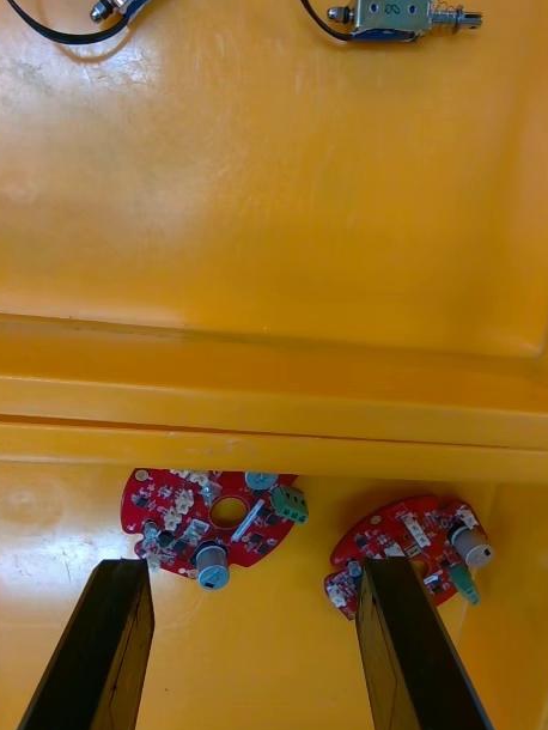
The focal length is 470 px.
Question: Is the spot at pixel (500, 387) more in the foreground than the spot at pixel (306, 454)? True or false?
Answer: false

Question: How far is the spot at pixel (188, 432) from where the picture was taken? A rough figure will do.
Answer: Roughly 167 mm from the viewpoint.

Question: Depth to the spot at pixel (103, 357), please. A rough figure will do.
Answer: 179 mm from the camera.

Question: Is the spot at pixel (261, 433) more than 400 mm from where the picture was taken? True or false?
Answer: false

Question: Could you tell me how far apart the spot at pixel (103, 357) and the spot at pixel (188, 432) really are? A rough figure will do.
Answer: Close to 46 mm.

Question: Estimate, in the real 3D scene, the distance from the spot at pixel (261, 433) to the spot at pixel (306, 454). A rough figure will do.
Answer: It comes to 19 mm.

